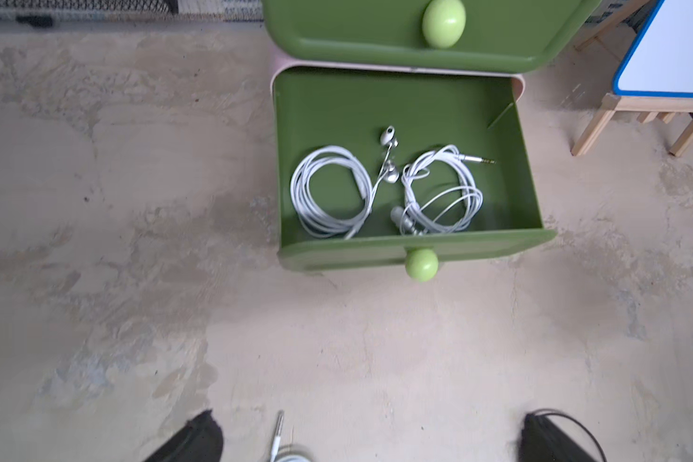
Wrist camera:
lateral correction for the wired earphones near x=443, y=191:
2.4 inches to the right
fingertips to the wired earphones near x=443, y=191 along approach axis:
8.0 inches
